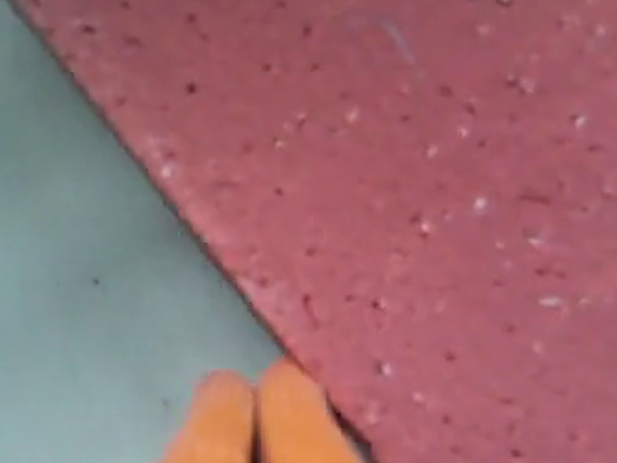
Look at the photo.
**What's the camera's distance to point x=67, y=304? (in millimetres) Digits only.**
160

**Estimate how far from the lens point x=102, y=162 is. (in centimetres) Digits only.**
16.3

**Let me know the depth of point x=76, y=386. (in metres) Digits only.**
0.158

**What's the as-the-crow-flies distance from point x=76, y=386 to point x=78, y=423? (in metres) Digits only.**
0.006

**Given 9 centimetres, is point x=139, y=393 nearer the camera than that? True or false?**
False

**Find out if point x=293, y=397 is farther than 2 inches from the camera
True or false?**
True

